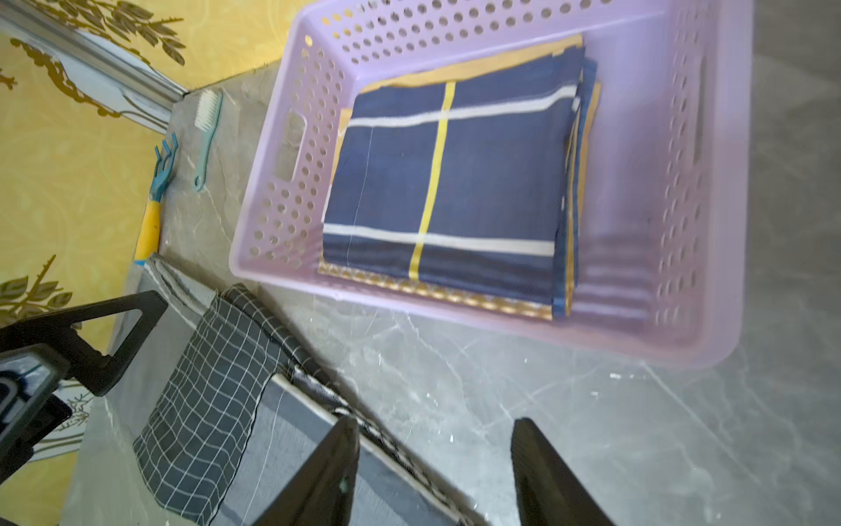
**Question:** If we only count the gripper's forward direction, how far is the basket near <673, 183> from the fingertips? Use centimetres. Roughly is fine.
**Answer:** approx. 13cm

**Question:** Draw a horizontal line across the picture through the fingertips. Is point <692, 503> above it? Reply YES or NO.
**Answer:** NO

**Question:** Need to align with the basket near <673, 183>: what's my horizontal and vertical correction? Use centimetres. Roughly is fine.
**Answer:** right: 16cm, up: 5cm

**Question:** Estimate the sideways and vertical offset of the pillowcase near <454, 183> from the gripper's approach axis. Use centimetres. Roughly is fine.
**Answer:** right: 2cm, up: 4cm

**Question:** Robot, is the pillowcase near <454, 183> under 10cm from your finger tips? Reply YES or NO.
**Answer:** NO

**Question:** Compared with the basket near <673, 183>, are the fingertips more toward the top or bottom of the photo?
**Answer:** bottom

